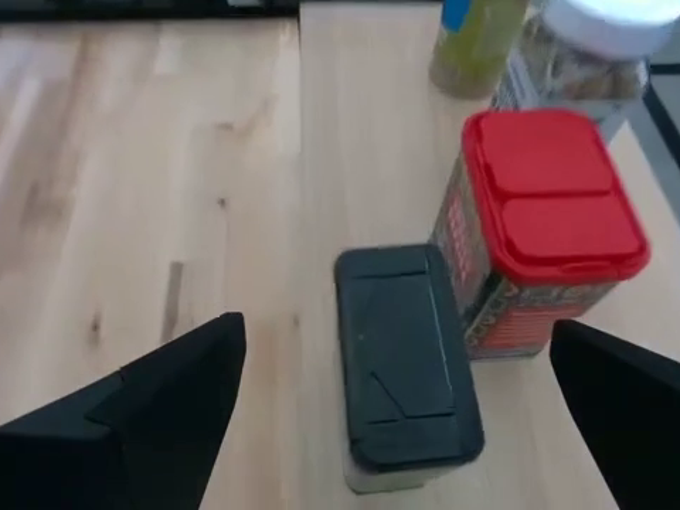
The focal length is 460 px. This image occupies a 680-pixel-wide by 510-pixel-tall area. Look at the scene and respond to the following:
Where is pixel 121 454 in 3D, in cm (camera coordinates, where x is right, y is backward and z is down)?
(-2.9, -6.1, 2.6)

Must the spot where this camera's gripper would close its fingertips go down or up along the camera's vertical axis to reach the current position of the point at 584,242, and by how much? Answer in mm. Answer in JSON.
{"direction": "up", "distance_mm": 23}

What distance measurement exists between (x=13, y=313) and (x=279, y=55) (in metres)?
0.36

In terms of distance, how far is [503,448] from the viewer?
0.18 m

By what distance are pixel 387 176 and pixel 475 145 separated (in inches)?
3.74

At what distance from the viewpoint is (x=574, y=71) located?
6.32 inches

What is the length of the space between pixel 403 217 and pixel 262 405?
18.1 centimetres

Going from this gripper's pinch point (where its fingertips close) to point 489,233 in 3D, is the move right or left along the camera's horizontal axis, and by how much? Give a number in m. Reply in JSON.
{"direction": "right", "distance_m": 0.030}

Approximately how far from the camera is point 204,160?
1.453 feet

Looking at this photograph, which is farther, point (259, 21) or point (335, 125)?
point (259, 21)

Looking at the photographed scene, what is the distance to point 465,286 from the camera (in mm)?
165

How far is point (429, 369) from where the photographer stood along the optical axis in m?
0.11

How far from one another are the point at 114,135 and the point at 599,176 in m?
0.45

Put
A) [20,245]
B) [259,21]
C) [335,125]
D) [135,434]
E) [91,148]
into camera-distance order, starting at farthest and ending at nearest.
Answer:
[259,21] > [91,148] > [20,245] > [335,125] > [135,434]

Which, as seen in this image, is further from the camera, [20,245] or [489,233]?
[20,245]

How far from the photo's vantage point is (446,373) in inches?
4.20

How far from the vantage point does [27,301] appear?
14.50 inches

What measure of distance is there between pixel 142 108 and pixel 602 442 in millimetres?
502

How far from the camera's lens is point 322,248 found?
22.2cm

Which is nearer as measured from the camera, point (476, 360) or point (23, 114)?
point (476, 360)

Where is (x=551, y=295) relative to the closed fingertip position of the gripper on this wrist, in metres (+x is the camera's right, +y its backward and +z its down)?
(0.050, -0.029, -0.007)

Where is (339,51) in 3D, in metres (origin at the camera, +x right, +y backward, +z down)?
(0.000, -0.297, -0.132)

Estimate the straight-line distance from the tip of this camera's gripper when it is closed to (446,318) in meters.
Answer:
0.01

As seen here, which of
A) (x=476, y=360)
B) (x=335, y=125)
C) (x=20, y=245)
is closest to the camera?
(x=476, y=360)

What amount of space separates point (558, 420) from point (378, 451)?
0.12 m

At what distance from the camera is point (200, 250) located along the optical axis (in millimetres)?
393

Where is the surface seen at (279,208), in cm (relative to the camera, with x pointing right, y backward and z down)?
(-5.4, -41.5, -4.1)
